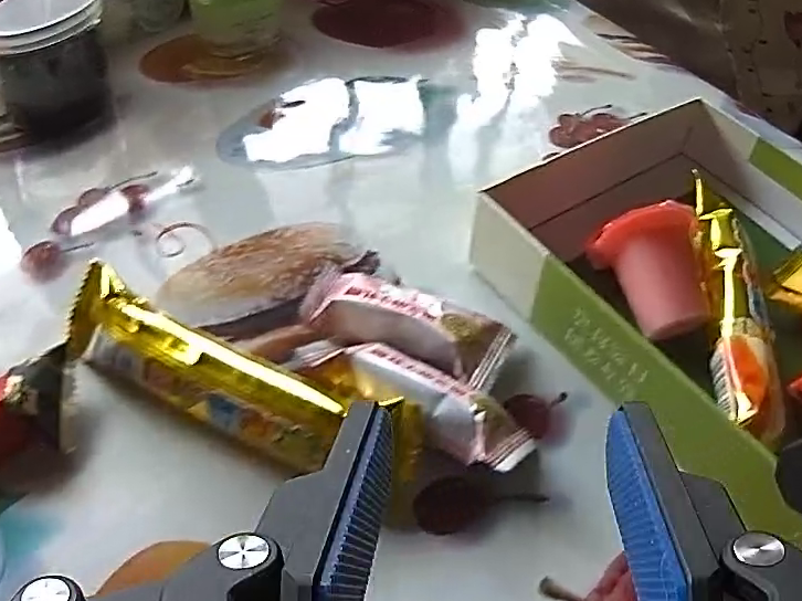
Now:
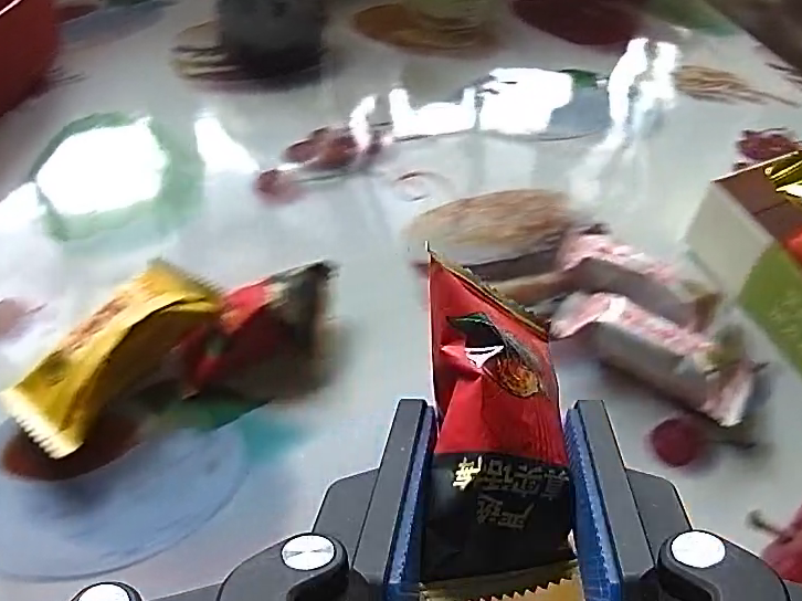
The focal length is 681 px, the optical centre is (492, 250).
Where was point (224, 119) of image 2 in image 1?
[3, 194]
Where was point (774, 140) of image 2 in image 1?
[598, 120]
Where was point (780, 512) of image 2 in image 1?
[578, 576]
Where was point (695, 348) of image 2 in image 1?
[460, 394]
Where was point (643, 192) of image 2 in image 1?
[431, 208]
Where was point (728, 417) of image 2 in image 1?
[501, 472]
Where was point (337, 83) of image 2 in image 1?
[114, 135]
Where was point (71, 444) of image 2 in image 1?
out of view
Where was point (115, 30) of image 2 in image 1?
out of view
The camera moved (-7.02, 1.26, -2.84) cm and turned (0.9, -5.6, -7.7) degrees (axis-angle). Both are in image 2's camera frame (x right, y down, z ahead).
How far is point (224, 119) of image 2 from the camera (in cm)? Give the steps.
Match in image 1: (3, 194)
Lens distortion: too large to triangulate
Estimated depth: about 31.6 cm
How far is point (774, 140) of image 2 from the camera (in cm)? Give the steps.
Match in image 1: (598, 120)
Lens distortion: too large to triangulate
Estimated depth: about 38.6 cm
